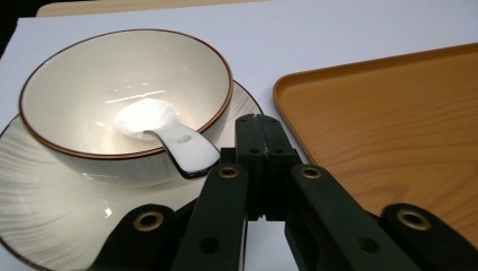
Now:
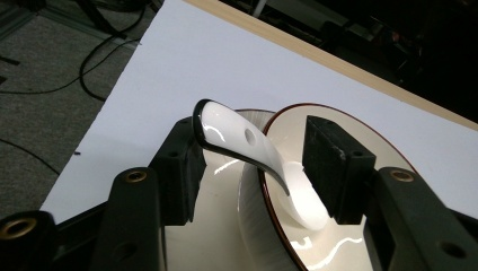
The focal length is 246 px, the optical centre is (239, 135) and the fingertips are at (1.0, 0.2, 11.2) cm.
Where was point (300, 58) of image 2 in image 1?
[169, 8]
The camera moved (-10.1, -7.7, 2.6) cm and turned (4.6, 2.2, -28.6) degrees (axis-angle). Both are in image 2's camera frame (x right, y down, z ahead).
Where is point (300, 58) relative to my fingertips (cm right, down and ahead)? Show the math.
Same point in image 1: (169, 8)
Lens distortion: small
Without the rotation = (169, 8) rotated by (-4.6, -2.2, 28.6) degrees = (225, 11)
Parallax in x = 225 − 300 = -75 px
Pixels from centre = 225 − 239 = -14 px
Depth = (focal length × move right − pixels from centre × move ahead) ÷ parallax = (246 × (-10.1) − (-14) × 2.6) ÷ (-75) = (-2484.6 − (-36.4)) ÷ (-75) = -2448.2 ÷ (-75) = 32.6 cm
Right of the camera ≈ 8.2 cm
Down from the camera ≈ -10.3 cm
From the fingertips = (right, down, depth) − fingertips = (8.2, -10.3, 32.6) − (1.0, 0.2, 11.2) = (7.2, -10.5, 21.4) cm
Between the fingers? no
